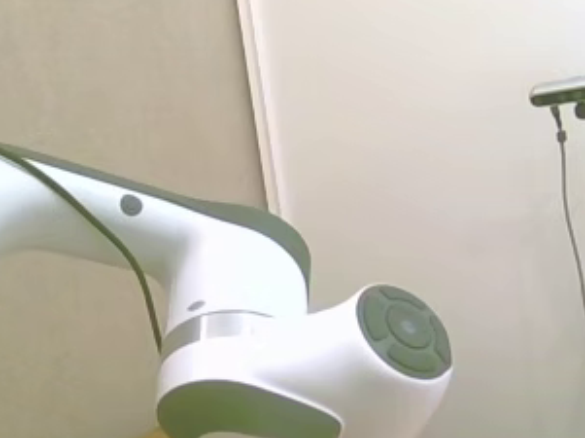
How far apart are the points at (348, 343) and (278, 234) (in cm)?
11.3
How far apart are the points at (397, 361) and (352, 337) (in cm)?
2.9
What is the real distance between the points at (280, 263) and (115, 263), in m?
0.11
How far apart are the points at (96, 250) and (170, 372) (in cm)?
10.1
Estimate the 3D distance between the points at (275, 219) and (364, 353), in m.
0.13
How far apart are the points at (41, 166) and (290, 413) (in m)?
0.20
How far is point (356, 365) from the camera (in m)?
0.44
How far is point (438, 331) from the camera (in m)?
0.46
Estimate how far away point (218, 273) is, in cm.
47.9
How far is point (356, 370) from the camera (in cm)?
43.7
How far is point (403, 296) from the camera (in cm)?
46.7
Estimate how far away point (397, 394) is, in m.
0.44
